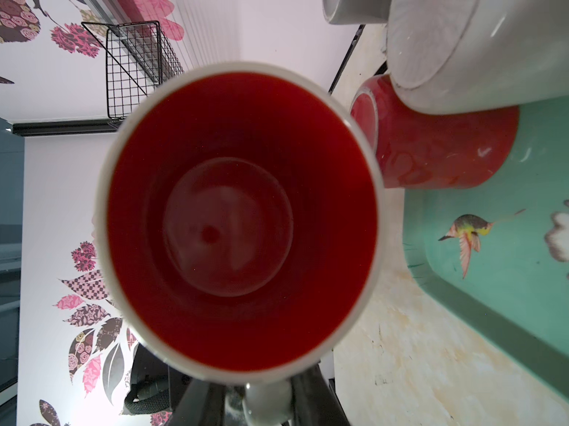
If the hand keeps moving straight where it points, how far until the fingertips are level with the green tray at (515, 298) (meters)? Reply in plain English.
The gripper's remaining advance to be level with the green tray at (515, 298) is 0.066m.

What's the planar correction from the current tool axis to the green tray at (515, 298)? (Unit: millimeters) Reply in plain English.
The alignment correction needed for the green tray at (515, 298) in gripper coordinates is 176mm right and 38mm down.

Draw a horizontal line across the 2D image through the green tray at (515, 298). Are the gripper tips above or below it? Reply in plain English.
In the 2D image, the gripper tips are below the green tray at (515, 298).

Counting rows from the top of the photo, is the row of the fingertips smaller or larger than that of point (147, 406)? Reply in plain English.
The row number is smaller for the fingertips.

